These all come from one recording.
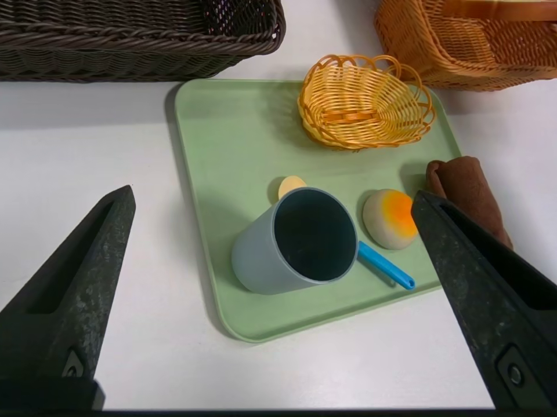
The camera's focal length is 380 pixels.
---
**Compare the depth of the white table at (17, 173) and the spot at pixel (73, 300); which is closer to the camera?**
spot at pixel (73, 300)

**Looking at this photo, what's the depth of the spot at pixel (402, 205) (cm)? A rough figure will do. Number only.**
42

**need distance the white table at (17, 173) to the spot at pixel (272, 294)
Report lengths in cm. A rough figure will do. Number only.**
24

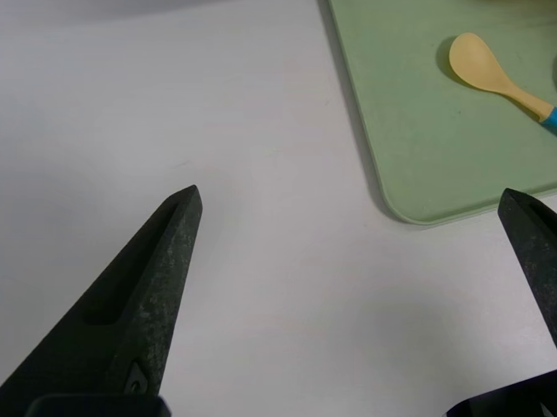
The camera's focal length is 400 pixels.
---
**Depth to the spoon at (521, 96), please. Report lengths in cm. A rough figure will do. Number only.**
32

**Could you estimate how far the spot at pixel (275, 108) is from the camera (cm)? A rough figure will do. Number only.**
33

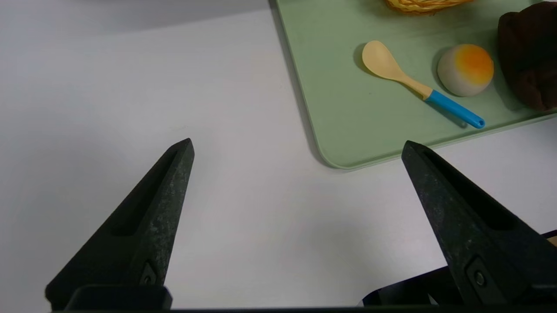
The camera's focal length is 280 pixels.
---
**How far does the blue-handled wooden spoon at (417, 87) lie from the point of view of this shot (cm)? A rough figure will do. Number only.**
35

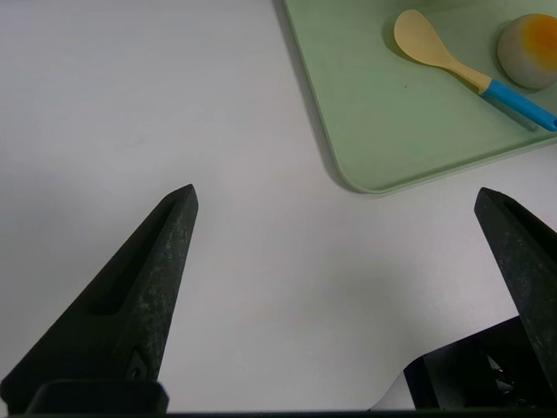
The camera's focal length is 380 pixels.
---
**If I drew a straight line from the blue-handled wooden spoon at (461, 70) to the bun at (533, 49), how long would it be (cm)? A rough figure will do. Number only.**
6

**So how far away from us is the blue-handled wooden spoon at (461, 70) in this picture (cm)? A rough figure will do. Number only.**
33

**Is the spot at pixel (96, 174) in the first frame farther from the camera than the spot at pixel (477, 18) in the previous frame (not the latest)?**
no

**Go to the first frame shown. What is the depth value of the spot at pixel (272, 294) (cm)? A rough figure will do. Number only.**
34

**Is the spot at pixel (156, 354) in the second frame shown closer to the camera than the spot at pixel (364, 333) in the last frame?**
yes

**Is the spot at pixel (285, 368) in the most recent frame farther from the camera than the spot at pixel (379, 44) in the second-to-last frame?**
no

